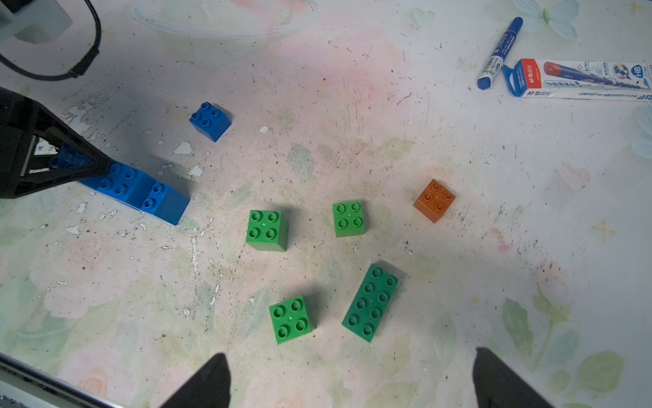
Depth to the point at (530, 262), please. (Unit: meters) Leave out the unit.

0.278

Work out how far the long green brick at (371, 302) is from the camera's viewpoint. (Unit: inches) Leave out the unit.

10.2

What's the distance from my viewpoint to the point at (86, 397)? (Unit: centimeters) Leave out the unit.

27.2

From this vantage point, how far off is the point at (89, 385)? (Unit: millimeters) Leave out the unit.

273

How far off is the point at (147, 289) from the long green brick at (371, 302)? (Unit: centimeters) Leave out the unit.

23.6

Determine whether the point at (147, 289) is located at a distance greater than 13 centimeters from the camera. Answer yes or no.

yes

